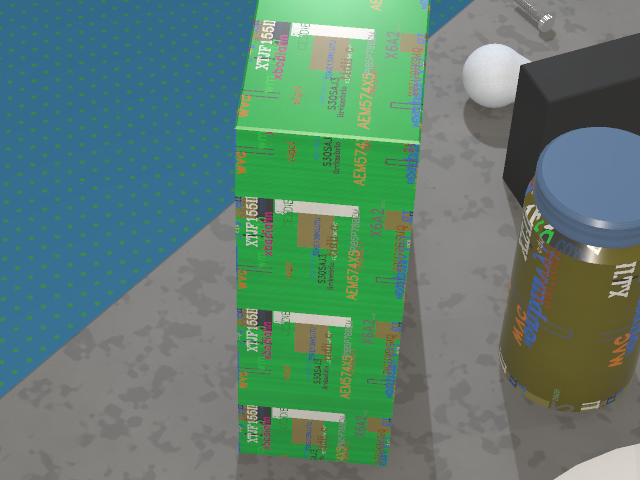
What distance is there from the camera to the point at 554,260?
66.1 centimetres

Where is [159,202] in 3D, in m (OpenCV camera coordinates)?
(-0.170, -0.040, 1.756)

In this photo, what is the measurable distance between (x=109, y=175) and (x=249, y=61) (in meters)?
1.208

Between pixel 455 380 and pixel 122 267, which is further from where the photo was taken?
pixel 122 267

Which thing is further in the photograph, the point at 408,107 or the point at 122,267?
the point at 122,267

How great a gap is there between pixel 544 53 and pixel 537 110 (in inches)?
5.21

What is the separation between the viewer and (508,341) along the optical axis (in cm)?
72.2

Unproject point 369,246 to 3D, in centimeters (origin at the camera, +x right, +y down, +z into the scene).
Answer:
(1.8, 0.2, 60.6)

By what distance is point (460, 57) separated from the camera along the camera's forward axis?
88.6cm

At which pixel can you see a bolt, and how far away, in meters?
(543, 20), 0.895 meters

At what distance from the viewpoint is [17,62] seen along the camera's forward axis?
189.5cm

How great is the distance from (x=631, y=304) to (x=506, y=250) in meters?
0.127

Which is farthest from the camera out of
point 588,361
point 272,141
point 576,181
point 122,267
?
point 122,267

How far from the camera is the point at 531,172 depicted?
791 millimetres

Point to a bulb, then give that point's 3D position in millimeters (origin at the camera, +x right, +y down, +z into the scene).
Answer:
(492, 75), at (87, -83, 836)

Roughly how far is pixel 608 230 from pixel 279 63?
0.148 m

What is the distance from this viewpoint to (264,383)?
0.673 metres

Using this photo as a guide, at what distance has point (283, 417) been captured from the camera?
0.690 m

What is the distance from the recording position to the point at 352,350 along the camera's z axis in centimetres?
65.2
